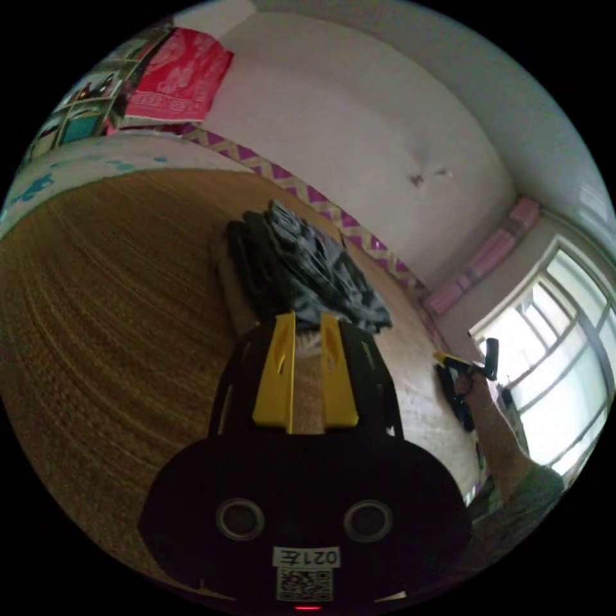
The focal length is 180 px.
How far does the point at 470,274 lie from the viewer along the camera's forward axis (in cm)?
179.5

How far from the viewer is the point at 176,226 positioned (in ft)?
1.36

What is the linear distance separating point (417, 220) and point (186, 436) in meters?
2.48

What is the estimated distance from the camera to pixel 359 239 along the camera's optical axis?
2006mm

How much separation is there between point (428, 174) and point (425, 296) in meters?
1.67

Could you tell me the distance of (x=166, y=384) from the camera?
20.9 cm

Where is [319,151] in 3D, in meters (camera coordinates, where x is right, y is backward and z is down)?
(0.073, -1.391, -1.620)

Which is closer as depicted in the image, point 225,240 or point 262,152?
point 225,240

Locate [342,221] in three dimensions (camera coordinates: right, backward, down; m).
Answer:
(0.343, -1.881, -1.025)

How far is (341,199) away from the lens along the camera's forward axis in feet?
5.65

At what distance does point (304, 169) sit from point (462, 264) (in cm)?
240.7

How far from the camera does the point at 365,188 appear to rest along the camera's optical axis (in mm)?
1620

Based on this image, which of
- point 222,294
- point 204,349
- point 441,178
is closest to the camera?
point 204,349

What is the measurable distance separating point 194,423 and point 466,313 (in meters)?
2.69

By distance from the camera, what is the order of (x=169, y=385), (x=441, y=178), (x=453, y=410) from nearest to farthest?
(x=169, y=385) → (x=453, y=410) → (x=441, y=178)

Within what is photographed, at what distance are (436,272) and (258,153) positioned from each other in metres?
2.67

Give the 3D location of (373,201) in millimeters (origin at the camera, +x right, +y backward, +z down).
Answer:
(662, -1702, -1218)

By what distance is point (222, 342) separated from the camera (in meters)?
0.32

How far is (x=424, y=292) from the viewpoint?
2396 millimetres

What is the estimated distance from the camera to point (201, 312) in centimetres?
32.6

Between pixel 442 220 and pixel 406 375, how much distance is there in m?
2.08

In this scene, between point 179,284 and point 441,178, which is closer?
point 179,284
